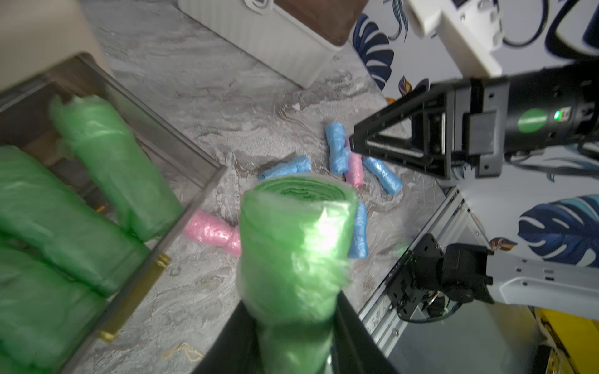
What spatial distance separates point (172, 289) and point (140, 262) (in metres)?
0.195

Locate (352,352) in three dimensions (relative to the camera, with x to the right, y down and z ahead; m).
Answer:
(0.017, 0.050, 0.063)

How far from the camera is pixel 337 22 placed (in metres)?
0.359

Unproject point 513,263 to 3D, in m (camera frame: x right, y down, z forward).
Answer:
(0.344, 0.129, 0.330)

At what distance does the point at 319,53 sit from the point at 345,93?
163mm

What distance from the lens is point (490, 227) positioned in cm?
61.3

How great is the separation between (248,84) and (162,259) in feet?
1.201

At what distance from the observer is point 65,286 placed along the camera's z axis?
0.122 meters

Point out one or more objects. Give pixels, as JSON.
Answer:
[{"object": "green roll", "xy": [292, 246]}]

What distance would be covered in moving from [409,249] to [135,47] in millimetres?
660

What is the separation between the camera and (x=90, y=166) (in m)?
0.145

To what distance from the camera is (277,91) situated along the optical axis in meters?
0.452

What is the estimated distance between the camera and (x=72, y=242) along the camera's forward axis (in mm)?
125

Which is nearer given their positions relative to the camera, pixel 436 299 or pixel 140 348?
pixel 140 348

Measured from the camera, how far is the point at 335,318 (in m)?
0.077

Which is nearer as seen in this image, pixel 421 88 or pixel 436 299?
pixel 421 88

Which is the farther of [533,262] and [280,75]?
[280,75]

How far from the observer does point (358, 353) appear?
60 mm
